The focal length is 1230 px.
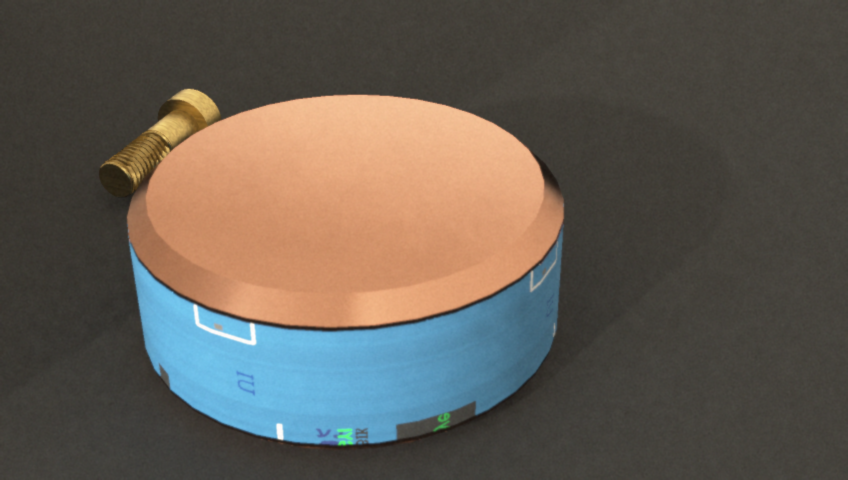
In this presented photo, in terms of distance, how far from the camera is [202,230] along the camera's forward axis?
0.224 m

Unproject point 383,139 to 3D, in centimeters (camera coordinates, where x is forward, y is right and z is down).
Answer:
(25.4, -0.8, -2.1)

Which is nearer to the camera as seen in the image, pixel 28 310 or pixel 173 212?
pixel 173 212

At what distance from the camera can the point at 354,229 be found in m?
0.224

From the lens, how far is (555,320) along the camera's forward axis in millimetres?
245

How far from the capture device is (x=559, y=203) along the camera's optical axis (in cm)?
23.8

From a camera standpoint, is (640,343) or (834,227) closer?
(640,343)

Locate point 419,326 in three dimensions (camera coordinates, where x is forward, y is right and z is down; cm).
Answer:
(20.9, -0.1, 1.5)

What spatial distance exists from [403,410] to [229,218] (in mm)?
48

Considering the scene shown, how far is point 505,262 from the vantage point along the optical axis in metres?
0.217

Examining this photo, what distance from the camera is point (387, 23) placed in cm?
39.7

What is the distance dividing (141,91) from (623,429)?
0.189 m

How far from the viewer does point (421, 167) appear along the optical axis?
0.244 metres

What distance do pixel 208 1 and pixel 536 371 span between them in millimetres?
226

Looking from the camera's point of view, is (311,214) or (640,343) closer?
(311,214)

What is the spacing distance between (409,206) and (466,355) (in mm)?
32

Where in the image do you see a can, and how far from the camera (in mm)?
(347,270), 213 mm

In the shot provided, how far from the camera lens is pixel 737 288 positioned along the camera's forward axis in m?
0.269
